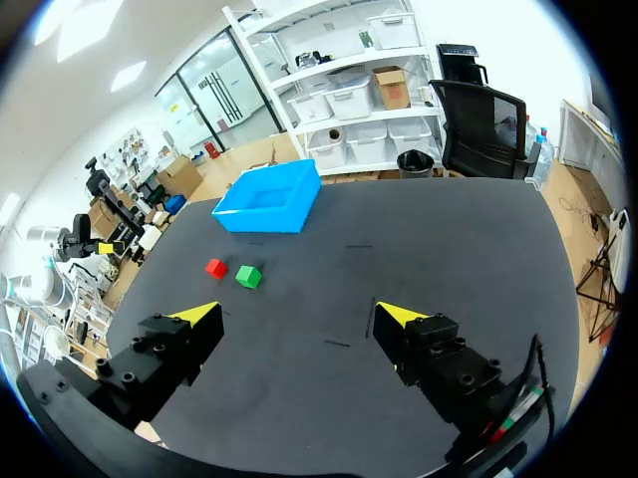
- distance camera point <225, 125>
Give it in inches. Leave out the unit.
= 137.3
- What's the camera's distance to point <259, 308>? Give it in inches. Leave out the unit.
= 13.0
- Tell me if point <377, 93> is nearer to the camera than 93 inches. Write 1 for yes and 0 for no.
= 1
- Ranking point <201, 78> and point <317, 54> by distance from the camera, which comes out farther?
= point <201, 78>
- which one closer to camera, point <455, 237> or point <414, 353>?
= point <414, 353>
